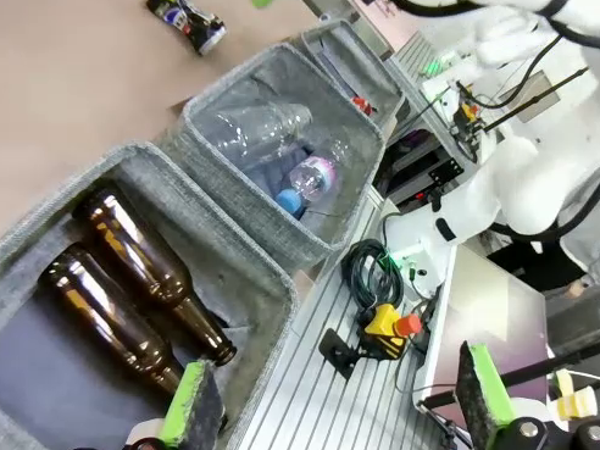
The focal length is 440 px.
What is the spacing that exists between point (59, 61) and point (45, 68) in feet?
0.076

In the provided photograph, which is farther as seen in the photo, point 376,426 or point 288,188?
point 376,426

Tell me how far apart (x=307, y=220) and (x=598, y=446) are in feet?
1.684

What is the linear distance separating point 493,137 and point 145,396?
245.2 cm

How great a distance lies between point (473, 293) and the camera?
104.4cm

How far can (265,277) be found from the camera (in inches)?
16.49

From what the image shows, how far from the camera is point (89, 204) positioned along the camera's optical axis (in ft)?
1.161

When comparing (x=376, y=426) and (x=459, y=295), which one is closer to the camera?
(x=376, y=426)

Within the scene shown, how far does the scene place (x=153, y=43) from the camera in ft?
1.823

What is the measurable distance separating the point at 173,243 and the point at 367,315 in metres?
0.507

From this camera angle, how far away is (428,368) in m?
0.844

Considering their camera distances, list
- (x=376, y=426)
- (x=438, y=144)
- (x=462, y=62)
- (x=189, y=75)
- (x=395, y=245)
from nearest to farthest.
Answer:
(x=189, y=75), (x=376, y=426), (x=395, y=245), (x=462, y=62), (x=438, y=144)

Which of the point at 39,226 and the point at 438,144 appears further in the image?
the point at 438,144

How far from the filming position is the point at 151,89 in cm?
51.9

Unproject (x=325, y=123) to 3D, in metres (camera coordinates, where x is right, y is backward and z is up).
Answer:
(0.038, -0.683, 0.159)

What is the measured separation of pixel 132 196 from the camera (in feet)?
1.298

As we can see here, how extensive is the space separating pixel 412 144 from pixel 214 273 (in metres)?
1.949

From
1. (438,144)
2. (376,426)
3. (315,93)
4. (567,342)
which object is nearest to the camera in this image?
(315,93)

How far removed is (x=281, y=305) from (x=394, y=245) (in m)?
0.608

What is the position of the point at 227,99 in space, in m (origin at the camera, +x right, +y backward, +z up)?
(-0.101, -0.591, 0.174)

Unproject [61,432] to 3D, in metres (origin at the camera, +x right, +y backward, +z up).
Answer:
(-0.187, -0.281, -0.157)

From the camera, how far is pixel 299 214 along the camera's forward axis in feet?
1.872

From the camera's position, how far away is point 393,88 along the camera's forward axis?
935 millimetres
